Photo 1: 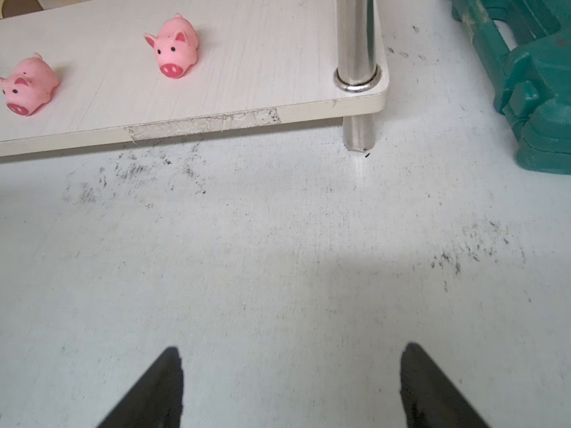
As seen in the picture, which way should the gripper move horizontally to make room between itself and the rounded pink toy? right
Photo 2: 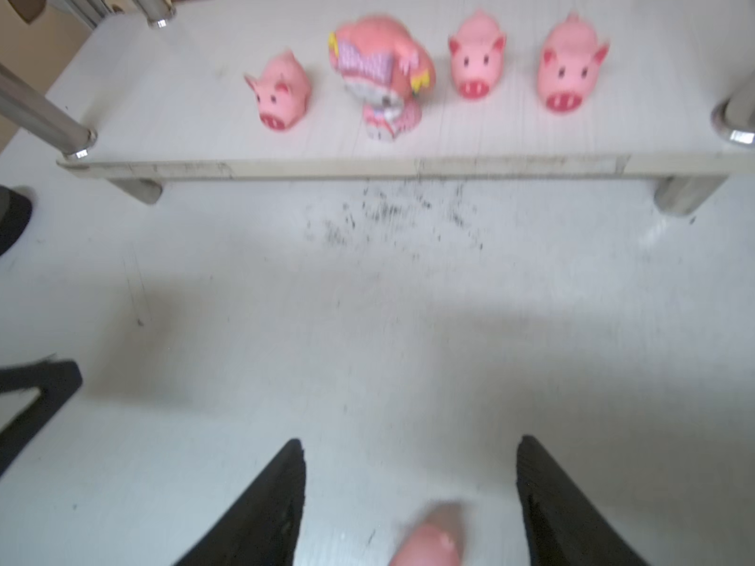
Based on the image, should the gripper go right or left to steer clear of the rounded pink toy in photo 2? left
